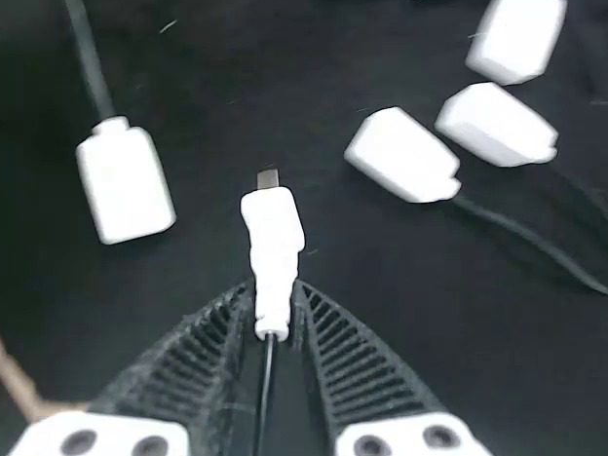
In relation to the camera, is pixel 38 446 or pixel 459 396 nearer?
pixel 38 446

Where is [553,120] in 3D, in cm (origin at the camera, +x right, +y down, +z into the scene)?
(14.7, -6.3, 26.2)

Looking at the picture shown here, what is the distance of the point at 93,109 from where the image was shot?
0.211 meters

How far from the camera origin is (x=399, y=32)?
24.0 centimetres

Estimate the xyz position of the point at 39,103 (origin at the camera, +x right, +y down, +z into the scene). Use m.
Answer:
(-0.124, -0.058, 0.207)

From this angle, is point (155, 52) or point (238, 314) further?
point (155, 52)

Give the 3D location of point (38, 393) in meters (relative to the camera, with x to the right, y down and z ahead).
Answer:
(-0.129, 0.080, 0.214)

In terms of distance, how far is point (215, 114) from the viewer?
0.223 meters

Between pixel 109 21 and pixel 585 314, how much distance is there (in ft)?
1.020

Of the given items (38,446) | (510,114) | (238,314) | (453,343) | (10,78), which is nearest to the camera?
(38,446)

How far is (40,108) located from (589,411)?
35.3 centimetres

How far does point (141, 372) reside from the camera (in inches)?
3.34

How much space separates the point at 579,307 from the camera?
0.272 meters

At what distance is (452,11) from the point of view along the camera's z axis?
0.806ft

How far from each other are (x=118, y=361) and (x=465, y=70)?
0.241 metres

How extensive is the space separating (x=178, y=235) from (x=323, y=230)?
0.075 meters

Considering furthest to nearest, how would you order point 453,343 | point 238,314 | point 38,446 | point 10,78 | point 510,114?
point 453,343
point 510,114
point 10,78
point 238,314
point 38,446

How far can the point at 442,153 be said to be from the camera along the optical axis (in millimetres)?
236

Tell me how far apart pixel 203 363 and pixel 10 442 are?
18.6 cm

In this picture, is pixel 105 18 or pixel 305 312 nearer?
pixel 305 312

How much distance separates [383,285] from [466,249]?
53mm

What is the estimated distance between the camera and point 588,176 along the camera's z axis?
26.8cm

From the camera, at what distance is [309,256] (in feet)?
0.776
